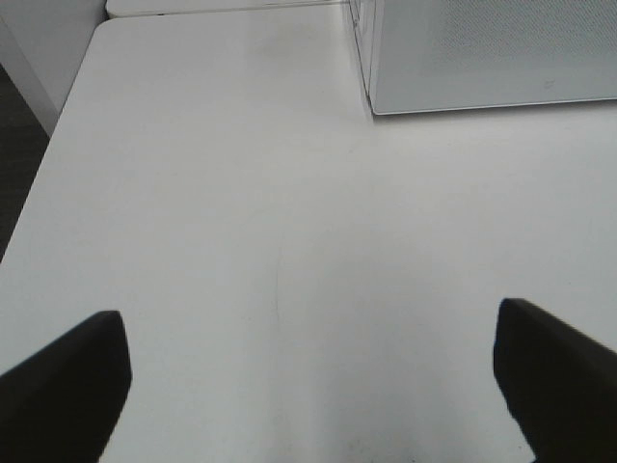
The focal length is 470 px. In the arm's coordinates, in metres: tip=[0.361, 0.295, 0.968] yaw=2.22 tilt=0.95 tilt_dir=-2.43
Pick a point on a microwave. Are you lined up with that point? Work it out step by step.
Microwave: pixel (436, 55)
Where the gripper would land if lowered vertically: (326, 459)
Error right in the picture ≈ 0.115 m
Error up in the picture ≈ 0.346 m
Picture right, in the arm's axes = (cos(yaw), sin(yaw)) = (cos(2.22), sin(2.22)) = (-0.605, 0.797)
Picture up, in the arm's axes = (-sin(yaw), cos(yaw)) = (-0.797, -0.605)
Move = error right × picture right + error up × picture up = 0.115 × (-0.605, 0.797) + 0.346 × (-0.797, -0.605) = (-0.345, -0.118) m
Goal = tip + move = (0.361, 0.295) + (-0.345, -0.118) = (0.016, 0.177) m
Length of the move = √((-0.345)² + (-0.118)²) = 0.365 m
Lined up (within 0.02 m)? 0.365 ≥ 0.02, so no
